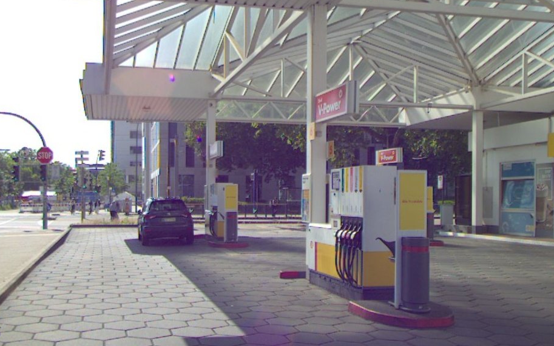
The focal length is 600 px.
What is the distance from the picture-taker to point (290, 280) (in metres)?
10.2

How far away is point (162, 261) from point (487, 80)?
17729mm

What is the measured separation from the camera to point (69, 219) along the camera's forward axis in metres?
28.5

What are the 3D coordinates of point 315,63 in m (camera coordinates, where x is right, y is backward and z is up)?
(0.68, -11.25, 1.95)

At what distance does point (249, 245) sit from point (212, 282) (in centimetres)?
638

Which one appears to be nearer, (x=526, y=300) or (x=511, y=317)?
(x=511, y=317)

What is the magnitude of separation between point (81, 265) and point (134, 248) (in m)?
3.80

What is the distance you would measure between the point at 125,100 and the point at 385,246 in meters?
17.2

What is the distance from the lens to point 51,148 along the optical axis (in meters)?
31.0

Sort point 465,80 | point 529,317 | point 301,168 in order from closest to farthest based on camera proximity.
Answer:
point 529,317
point 301,168
point 465,80

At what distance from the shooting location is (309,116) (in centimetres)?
1104

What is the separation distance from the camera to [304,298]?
8346mm

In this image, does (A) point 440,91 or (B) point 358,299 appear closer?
(B) point 358,299

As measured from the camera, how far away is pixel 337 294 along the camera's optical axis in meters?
8.80

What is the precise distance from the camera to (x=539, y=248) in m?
16.4

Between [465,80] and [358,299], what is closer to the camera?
[358,299]

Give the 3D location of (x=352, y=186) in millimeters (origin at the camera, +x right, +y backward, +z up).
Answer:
(1095, -8917, -204)

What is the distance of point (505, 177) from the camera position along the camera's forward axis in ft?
80.7

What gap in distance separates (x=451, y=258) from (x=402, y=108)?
56.1 ft

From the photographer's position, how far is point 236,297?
8.36 meters

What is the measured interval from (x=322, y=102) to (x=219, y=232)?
9087 millimetres

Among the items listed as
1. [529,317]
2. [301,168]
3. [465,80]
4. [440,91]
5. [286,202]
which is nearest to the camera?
[529,317]

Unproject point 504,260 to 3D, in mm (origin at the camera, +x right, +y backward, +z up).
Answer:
(4959, -13517, -1863)
